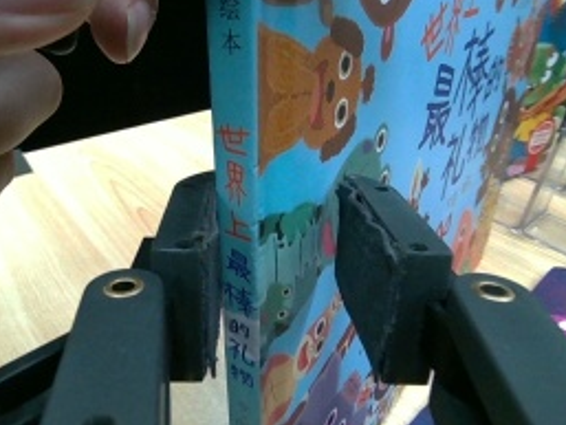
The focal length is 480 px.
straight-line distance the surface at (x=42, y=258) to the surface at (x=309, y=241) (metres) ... 0.25
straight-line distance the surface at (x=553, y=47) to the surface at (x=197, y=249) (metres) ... 0.41
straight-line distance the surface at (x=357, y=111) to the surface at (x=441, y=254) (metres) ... 0.04
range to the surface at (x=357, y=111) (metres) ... 0.11
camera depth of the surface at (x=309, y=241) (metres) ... 0.10
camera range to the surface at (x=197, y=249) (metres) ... 0.07
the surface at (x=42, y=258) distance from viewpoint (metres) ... 0.30
